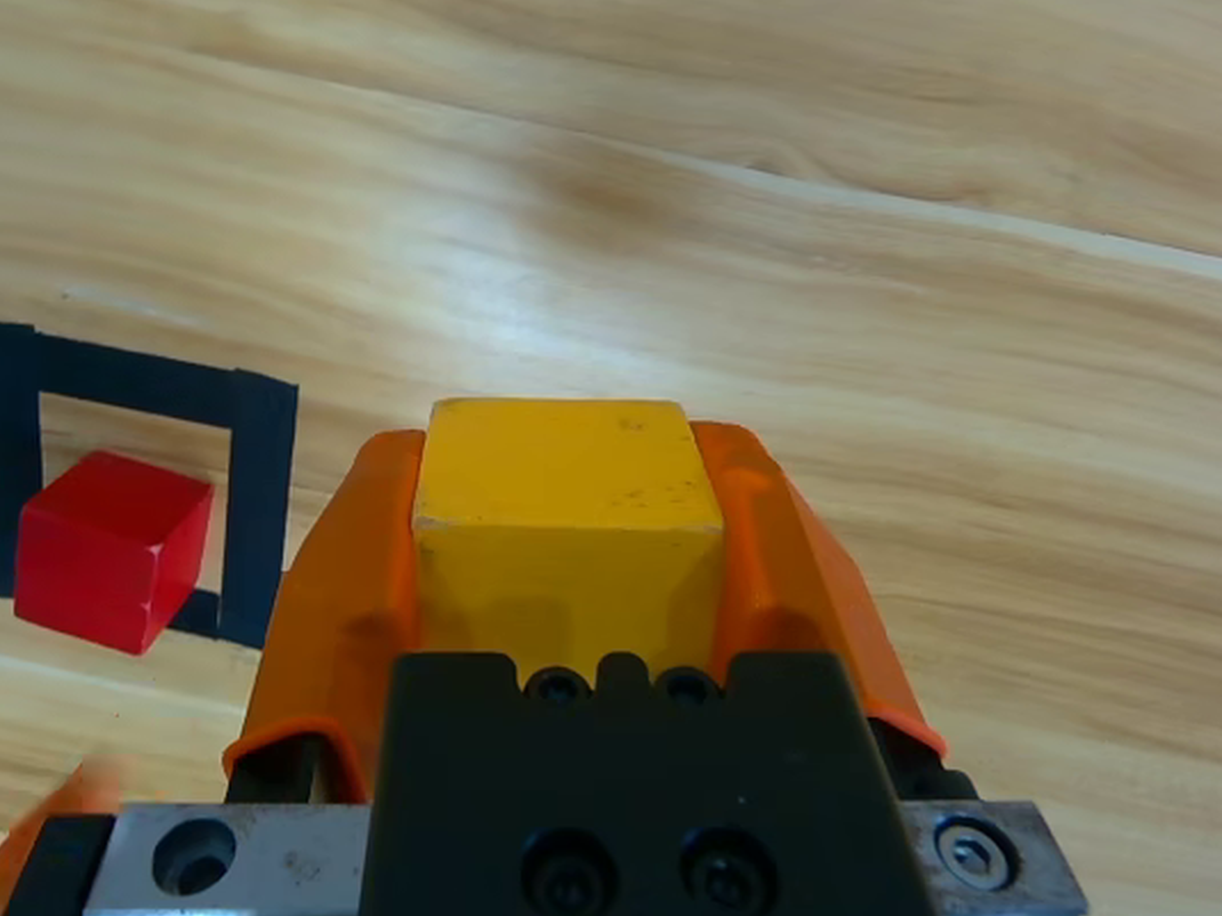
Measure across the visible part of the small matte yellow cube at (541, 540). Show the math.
True size ≈ 3.9 cm
Opposite edges: (416, 540), (720, 540)
Size in the image = 720 - 416 = 304 px
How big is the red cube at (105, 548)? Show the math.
True size ≈ 5.5 cm
Opposite edges: (21, 523), (196, 575)
Size in the image = sqrt((196 - 21)^2 + (575 - 523)^2) = 183 px
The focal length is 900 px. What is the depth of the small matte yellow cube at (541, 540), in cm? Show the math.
Distance = focal length * true size / size in the image = 900 * 3.9 / 304 = 11.5 cm
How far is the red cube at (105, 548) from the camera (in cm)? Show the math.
Distance = focal length * true size / size in the image = 900 * 5.5 / 183 = 27.0 cm
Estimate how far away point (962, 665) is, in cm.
28.5
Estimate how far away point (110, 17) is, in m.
0.232
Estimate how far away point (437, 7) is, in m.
0.224
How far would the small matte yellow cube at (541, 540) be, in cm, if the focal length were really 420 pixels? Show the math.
Distance = focal length * true size / size in the image = 420 * 3.9 / 304 = 5.4 cm
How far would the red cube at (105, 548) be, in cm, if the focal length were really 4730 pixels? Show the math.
Distance = focal length * true size / size in the image = 4730 * 5.5 / 183 = 142.2 cm
